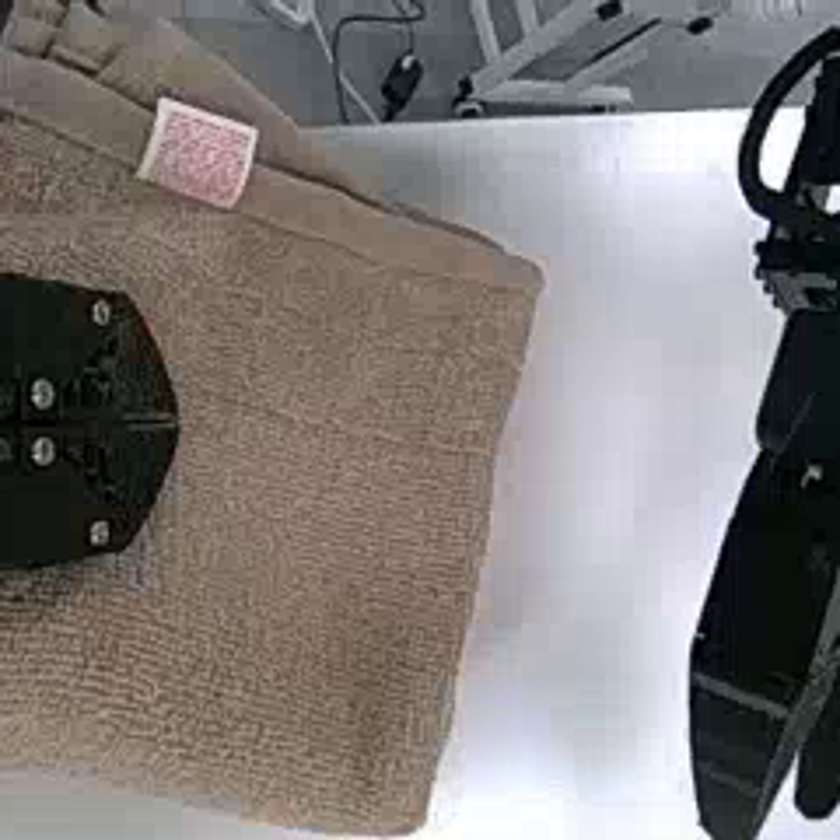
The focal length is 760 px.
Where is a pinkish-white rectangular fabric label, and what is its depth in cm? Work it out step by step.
Position in the image: (201, 155)
Endpoints: (149, 137), (248, 170)
Size in the image = sqrt((248 - 149)**2 + (170 - 137)**2) = 104 px
Actual size ~ 2.9 cm
Depth = focal length * actual size / size in the image = 760 * 2.9 / 104 = 21.2 cm
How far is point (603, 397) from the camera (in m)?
0.36
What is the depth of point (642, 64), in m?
1.87
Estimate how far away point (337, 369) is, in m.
0.24
